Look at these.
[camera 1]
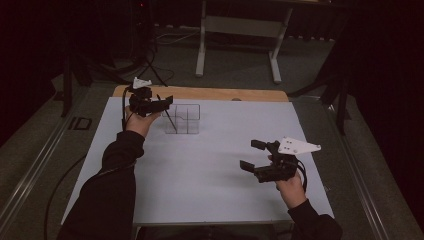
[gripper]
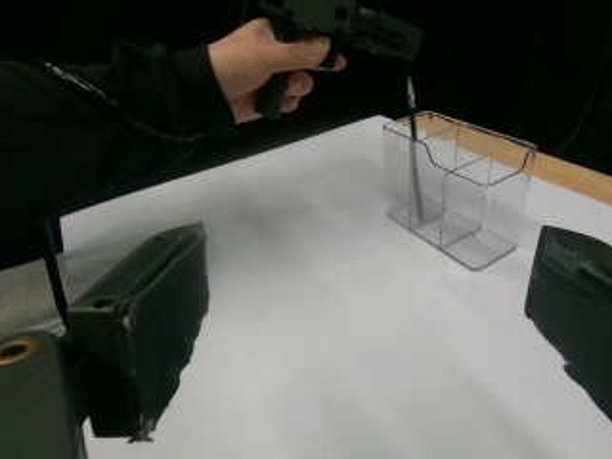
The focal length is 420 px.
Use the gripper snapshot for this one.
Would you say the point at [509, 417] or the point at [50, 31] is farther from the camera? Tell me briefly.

I think the point at [50, 31].

